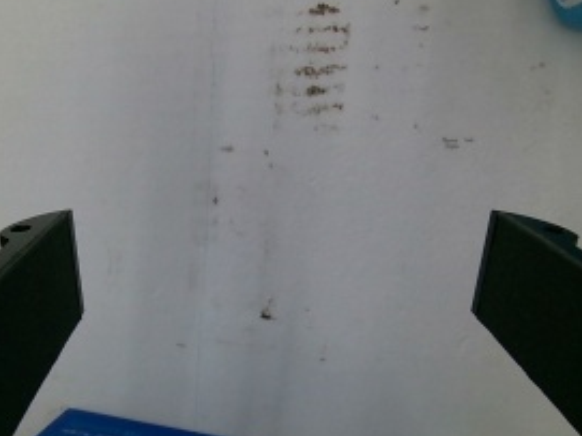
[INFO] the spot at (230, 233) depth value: 11.1 in.
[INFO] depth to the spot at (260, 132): 10.9 in.
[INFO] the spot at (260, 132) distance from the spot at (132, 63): 3.6 in.
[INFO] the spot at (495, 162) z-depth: 10.6 in.
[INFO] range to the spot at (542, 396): 11.0 in.
